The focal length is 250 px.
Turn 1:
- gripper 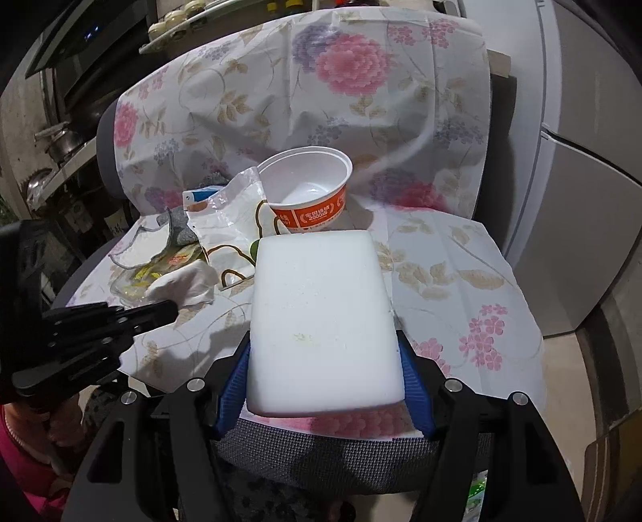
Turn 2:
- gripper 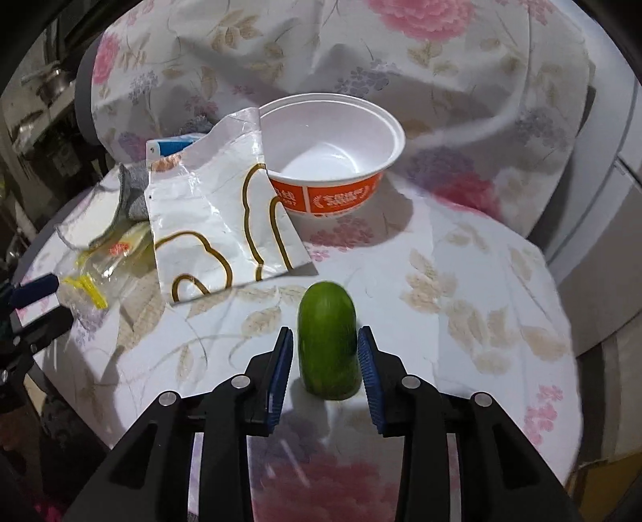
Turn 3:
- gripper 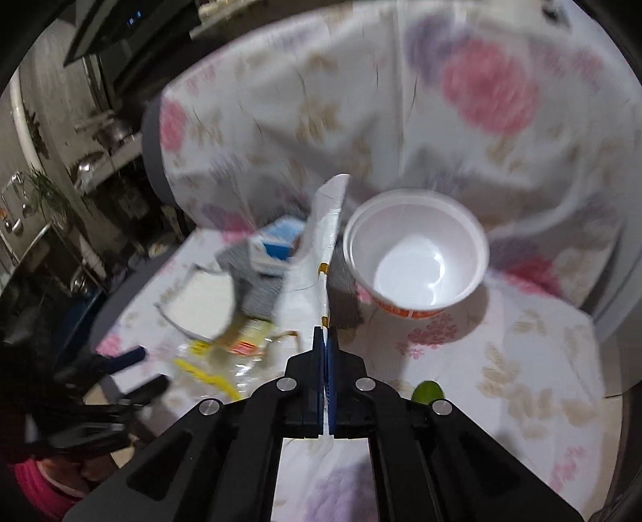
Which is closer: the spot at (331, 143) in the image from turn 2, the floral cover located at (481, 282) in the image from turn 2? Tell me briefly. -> The floral cover located at (481, 282) in the image from turn 2 is the nearer one.
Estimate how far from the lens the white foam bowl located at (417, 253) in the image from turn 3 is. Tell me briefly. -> Depth: 293 millimetres.
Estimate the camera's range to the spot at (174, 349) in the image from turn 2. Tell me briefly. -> 140 millimetres from the camera.
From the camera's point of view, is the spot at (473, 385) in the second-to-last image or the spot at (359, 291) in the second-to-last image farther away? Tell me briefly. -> The farther one is the spot at (359, 291) in the second-to-last image.
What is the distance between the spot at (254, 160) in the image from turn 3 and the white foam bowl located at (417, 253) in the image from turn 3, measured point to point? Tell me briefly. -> The distance is about 245 millimetres.
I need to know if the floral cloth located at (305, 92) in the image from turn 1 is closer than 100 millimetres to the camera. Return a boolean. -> False
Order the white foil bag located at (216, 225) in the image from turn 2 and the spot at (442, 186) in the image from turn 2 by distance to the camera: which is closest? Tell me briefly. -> Closer: the white foil bag located at (216, 225) in the image from turn 2
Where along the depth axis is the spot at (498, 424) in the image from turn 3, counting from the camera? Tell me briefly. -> 148 millimetres, roughly.
